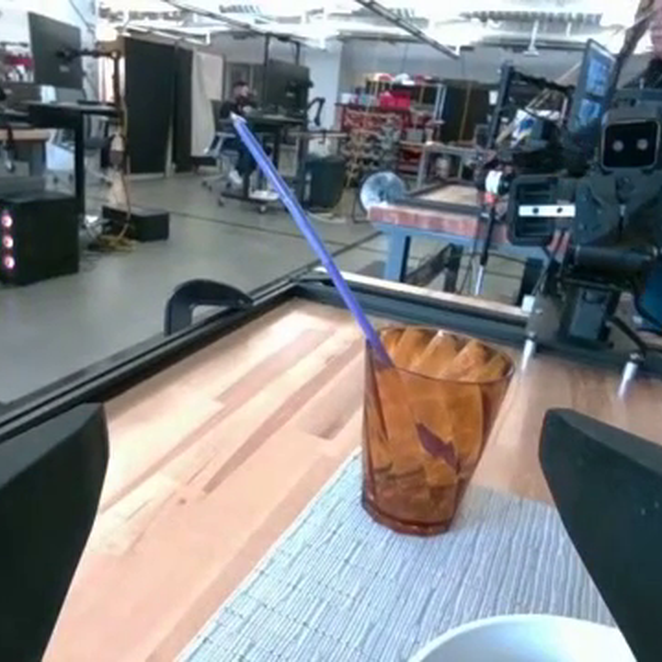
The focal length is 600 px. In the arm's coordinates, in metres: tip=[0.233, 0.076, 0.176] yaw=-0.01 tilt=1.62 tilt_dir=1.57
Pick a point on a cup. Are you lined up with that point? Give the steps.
Cup: at (429, 427)
Where the gripper would land if lowered vertically: below the picture
Error right in the picture ≈ 0.085 m
Error up in the picture ≈ 0.220 m
Picture right, in the arm's axes = (cos(yaw), sin(yaw)) = (cos(-0.01), sin(-0.01)) = (1.000, -0.010)
Picture up, in the arm's axes = (-sin(yaw), cos(yaw)) = (0.010, 1.000)
Move = error right × picture right + error up × picture up = 0.085 × (1.000, -0.010) + 0.220 × (0.010, 1.000) = (0.087, 0.219) m
New position = tip + move = (0.233, 0.076) + (0.087, 0.219) = (0.320, 0.295) m
Length of the move = √(0.087² + 0.219²) = 0.236 m
Lined up (within 0.02 m)? 0.236 ≥ 0.02, so no
